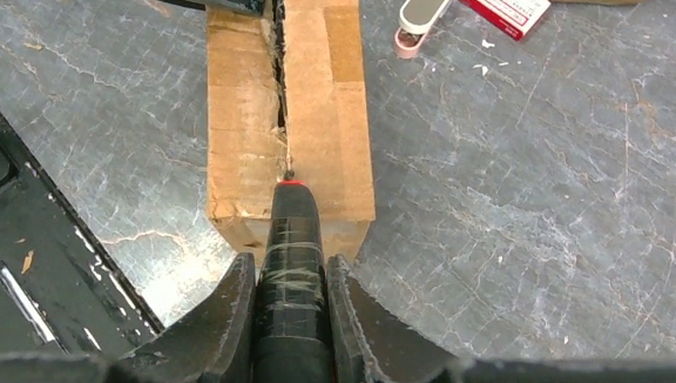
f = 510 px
Q1. How far is it from pixel (44, 350) over to pixel (18, 142)?
(A) 29.0 centimetres (B) 48.5 centimetres (C) 17.4 centimetres (D) 10.4 centimetres
A1. C

Q2. Which is nearer in depth, pixel (108, 11) or pixel (44, 350)?
(A) pixel (108, 11) (B) pixel (44, 350)
A2. B

Q3. How far back from the lens is pixel (242, 46)?
(A) 17.8 centimetres (B) 25.7 centimetres
A3. B

Q4. Tell me the distance from the camera to pixel (27, 243).
(A) 38.0 centimetres (B) 19.9 centimetres
A4. A

Q5. I'm wondering how far pixel (27, 243) is from pixel (332, 283).
(A) 20.7 centimetres (B) 35.8 centimetres (C) 62.0 centimetres
A5. B

Q6. how far past pixel (332, 283) is pixel (18, 142), depth-wise
(A) 44.2 centimetres (B) 28.7 centimetres
A6. B

Q7. depth of pixel (637, 100)
(A) 117.4 centimetres (B) 43.3 centimetres (C) 193.2 centimetres (D) 71.3 centimetres
A7. B

Q8. Pixel (108, 11) to pixel (242, 46), how far?
(A) 127.7 centimetres (B) 25.8 centimetres (C) 74.9 centimetres (D) 43.9 centimetres
A8. B

